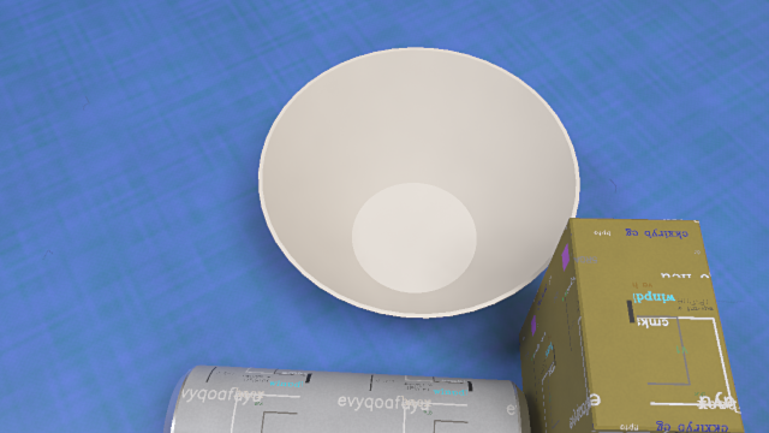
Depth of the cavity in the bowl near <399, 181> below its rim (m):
0.060 metres
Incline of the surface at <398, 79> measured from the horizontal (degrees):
60°
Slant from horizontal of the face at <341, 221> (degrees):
59°
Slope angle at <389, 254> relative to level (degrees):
0°
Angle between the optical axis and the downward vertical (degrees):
30°
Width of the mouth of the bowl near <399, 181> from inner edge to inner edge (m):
0.131 metres
